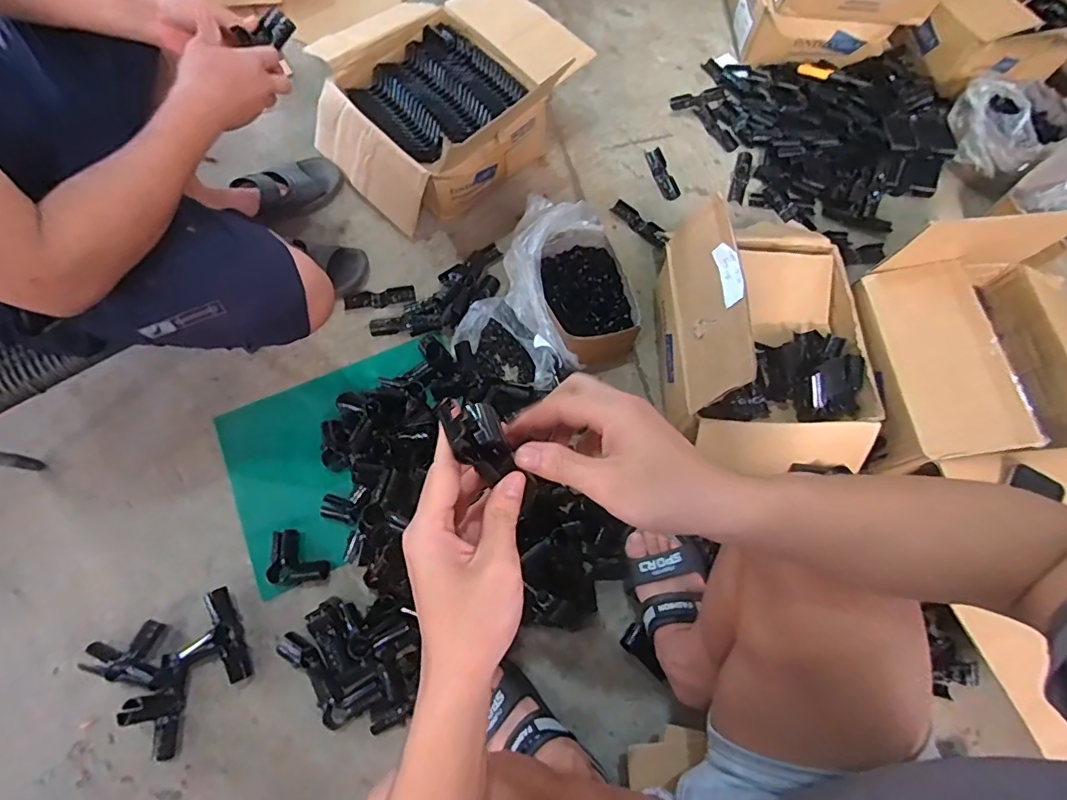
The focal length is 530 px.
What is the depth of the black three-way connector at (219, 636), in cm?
75.5
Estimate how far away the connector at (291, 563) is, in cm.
80.3
